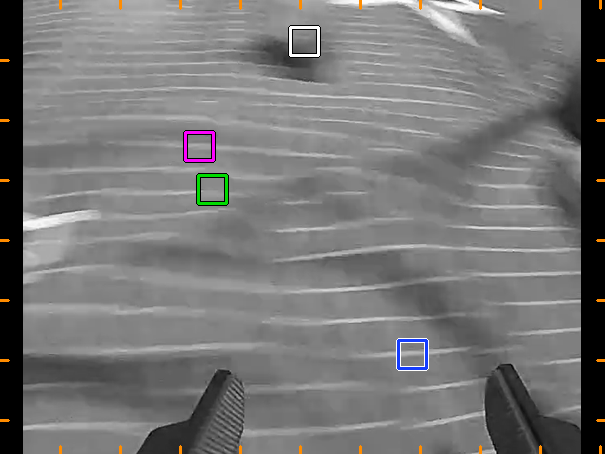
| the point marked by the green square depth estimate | 19.1cm. |
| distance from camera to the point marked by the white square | 24.8cm. |
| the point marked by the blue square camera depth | 15.2cm. |
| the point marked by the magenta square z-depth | 20.8cm. |
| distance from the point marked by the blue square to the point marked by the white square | 17.1cm. |
